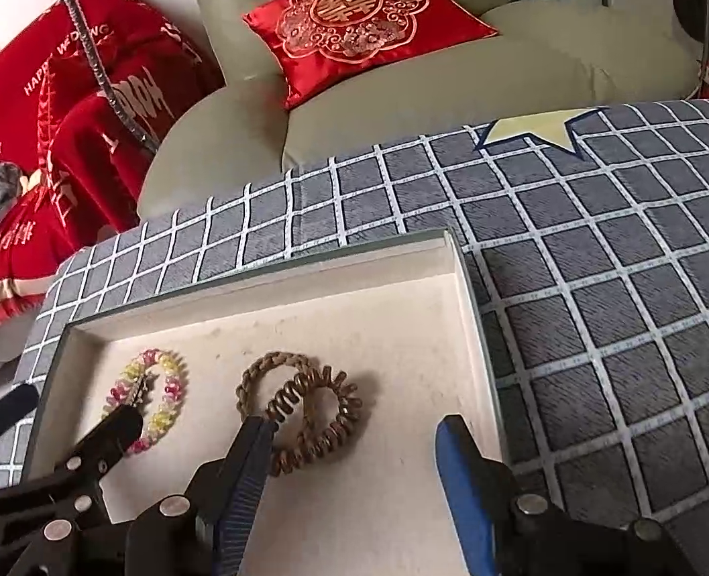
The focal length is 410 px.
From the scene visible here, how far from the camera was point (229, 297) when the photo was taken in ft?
0.798

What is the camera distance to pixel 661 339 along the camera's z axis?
0.548ft

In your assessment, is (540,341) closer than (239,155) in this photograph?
Yes

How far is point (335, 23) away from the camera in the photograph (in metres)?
0.667

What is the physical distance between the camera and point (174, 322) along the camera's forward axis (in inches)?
10.27

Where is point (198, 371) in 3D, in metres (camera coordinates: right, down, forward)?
(-0.096, 0.050, 0.236)

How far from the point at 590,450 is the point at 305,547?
0.440ft

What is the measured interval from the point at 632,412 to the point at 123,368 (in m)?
0.313

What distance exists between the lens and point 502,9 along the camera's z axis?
29.62 inches

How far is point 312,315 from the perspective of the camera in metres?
0.237

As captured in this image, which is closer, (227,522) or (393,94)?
(227,522)

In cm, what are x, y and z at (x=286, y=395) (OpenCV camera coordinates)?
(-3.2, 5.1, 19.0)

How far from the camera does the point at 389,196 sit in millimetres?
289

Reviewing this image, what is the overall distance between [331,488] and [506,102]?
0.524 m

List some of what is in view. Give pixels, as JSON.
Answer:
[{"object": "bracelet", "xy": [170, 397]}, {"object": "coil tie", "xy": [322, 416]}]

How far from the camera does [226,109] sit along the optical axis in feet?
2.210

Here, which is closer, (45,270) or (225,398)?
(225,398)

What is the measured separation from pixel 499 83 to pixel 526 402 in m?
0.508
